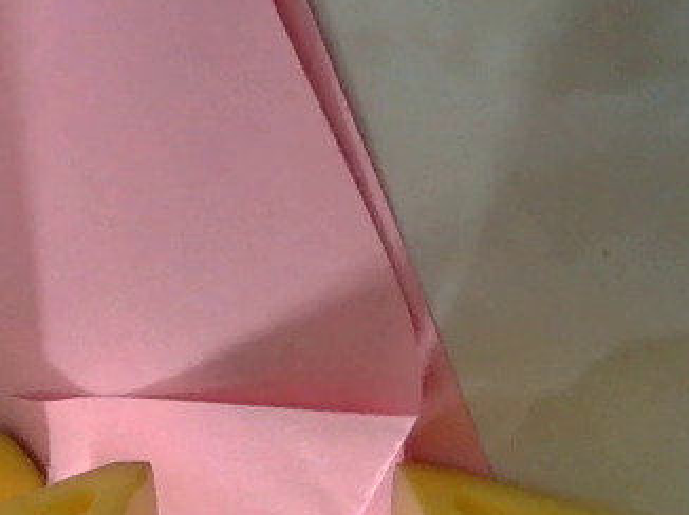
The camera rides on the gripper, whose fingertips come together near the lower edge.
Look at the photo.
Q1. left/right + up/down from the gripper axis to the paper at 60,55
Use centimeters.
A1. left 2.5; up 4.4

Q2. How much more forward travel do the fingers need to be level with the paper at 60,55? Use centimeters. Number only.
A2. 2.6

